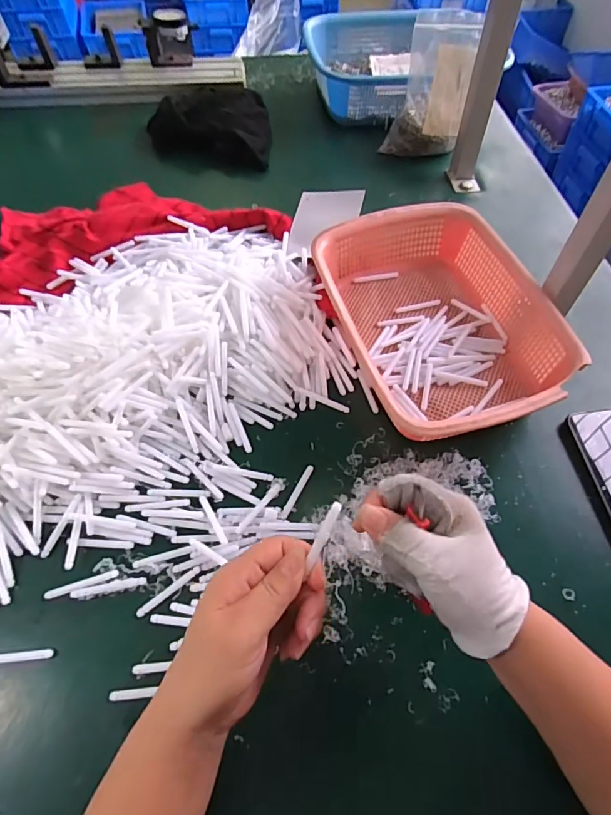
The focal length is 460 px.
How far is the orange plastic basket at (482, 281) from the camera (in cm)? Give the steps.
Edge pixels: (403, 205), (504, 423)
Real span ≈ 27.0 cm
Span in the image = √((504 − 403)² + (423 − 205)²) = 240 px
Distance from the camera = focal length × real span ÷ span in the image = 460 × 27.0 ÷ 240 = 51.8 cm
